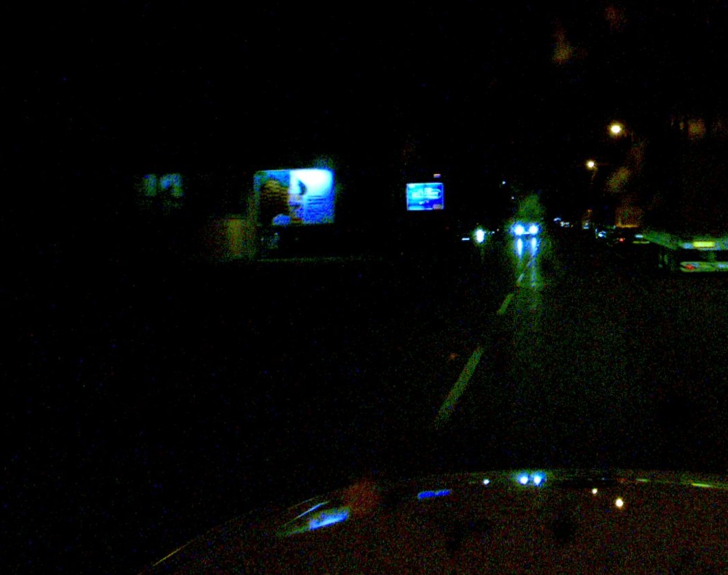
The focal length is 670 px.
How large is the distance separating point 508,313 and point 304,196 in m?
23.6

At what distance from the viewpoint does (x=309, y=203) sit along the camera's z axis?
33.3 meters

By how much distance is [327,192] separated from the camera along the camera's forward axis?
1300 inches

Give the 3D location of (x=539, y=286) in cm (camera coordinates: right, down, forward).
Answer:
(390, 4, 1496)

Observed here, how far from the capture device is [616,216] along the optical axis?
30.4 meters

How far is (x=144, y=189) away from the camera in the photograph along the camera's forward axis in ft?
90.2

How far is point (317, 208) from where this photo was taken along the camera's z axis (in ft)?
109

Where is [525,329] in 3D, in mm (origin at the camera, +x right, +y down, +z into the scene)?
(2163, 606, 9093)

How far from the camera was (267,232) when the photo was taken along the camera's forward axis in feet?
123

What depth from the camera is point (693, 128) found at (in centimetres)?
3987

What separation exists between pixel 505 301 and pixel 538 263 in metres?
11.9

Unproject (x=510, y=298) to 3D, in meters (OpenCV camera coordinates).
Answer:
(2.74, 0.26, 12.77)

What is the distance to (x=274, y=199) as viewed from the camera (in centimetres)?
3373

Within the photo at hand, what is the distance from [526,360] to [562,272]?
12935mm

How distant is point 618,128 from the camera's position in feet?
182
